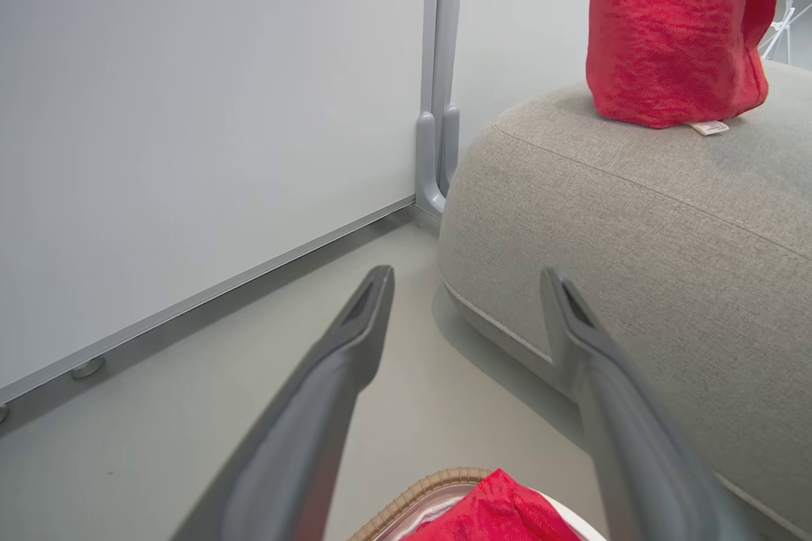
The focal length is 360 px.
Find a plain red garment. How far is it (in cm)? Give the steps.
Position in the image: (674, 59)
Opposite edges: (586, 64), (762, 64)
Size in the image = 762 - 586 = 176 px
Real size ~ 15.7 cm
Depth = focal length * real size / size in the image = 360 * 15.7 / 176 = 32.1 cm
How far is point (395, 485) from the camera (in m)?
0.397
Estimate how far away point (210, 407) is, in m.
0.437
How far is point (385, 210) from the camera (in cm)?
68.9
